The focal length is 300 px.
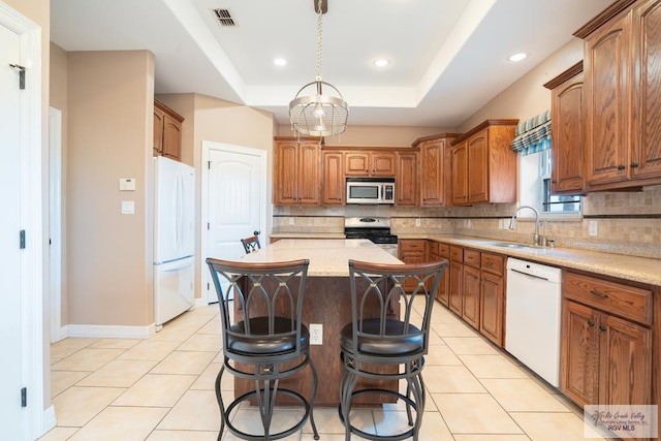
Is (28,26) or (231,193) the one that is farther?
(231,193)

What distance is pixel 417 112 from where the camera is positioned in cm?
435

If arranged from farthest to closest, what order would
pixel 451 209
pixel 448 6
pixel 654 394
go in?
1. pixel 451 209
2. pixel 448 6
3. pixel 654 394

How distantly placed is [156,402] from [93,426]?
0.30 metres

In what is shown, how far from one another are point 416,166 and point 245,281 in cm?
373

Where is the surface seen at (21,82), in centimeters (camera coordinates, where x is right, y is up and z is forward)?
(-150, 67, 148)

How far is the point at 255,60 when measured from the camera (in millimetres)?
3477

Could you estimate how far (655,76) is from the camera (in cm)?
157

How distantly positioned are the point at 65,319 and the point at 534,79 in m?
5.12

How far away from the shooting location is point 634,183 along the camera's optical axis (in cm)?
172

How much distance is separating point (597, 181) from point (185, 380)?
305cm

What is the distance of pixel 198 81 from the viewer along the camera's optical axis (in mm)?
3436

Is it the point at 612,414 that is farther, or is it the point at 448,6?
the point at 448,6

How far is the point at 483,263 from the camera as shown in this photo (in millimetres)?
2820

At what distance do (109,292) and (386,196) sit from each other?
366 centimetres

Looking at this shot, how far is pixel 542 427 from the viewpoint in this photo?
1.67 metres

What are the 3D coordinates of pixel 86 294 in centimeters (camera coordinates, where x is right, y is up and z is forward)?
(-227, -69, 283)

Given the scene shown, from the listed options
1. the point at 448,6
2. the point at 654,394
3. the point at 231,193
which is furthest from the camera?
the point at 231,193

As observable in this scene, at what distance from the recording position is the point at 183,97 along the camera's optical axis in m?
3.76

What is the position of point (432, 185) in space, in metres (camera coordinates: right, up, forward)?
(1.53, 0.53, 4.58)

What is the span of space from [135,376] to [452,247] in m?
3.24

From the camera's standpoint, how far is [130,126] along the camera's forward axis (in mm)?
2771

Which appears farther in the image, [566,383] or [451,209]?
[451,209]
